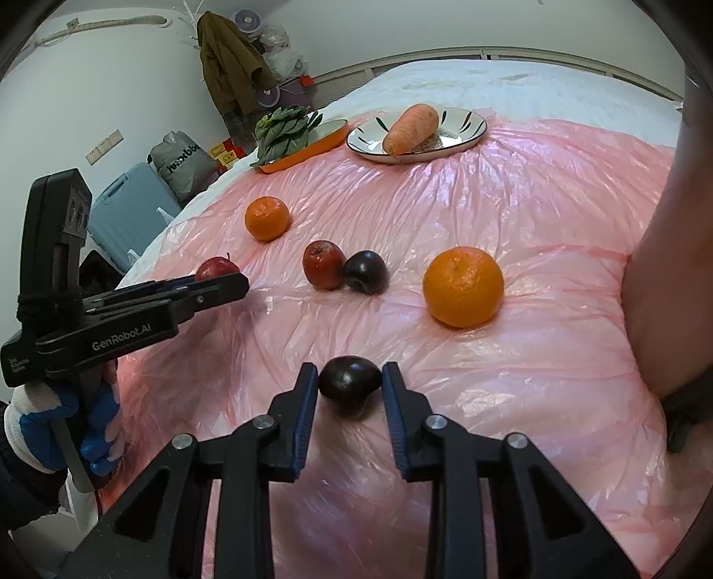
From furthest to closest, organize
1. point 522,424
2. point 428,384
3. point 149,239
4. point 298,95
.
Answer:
point 298,95 > point 149,239 > point 428,384 > point 522,424

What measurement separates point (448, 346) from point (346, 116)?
1.626ft

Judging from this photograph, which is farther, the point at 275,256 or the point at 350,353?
the point at 275,256

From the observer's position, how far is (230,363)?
0.17 m

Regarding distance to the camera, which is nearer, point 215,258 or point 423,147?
point 215,258

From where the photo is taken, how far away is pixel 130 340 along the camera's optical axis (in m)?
0.10

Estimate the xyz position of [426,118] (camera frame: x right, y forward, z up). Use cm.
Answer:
(10.0, 28.7, 23.2)

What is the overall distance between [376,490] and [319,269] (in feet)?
0.44

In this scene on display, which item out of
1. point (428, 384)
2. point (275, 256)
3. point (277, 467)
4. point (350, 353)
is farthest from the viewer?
point (275, 256)

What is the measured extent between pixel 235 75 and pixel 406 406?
181.7 cm

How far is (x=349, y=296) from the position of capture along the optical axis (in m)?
0.18

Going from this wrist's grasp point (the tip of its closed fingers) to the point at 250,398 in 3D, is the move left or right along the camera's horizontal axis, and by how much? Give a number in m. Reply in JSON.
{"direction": "left", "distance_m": 0.057}

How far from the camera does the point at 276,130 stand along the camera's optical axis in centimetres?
37.0

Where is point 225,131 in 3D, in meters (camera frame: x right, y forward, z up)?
(-0.835, 1.477, 1.135)

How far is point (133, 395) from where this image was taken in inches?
6.99

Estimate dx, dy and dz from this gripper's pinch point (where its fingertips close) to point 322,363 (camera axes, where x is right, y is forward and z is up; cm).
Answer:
(-1.6, 2.3, 0.0)

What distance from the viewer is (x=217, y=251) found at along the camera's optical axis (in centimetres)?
26.4

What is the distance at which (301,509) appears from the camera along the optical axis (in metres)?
0.10

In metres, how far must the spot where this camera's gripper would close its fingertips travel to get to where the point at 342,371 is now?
0.01

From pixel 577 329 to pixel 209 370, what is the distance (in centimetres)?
23.2

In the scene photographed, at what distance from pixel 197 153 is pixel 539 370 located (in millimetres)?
1645

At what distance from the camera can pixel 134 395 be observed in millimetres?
177

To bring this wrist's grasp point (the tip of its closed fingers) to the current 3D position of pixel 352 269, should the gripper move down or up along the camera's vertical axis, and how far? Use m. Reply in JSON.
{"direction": "up", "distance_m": 0.055}

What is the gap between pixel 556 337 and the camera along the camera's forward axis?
109mm

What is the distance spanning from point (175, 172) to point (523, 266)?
156.7 cm

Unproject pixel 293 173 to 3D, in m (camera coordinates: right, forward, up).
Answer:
(-0.073, 0.336, 0.168)
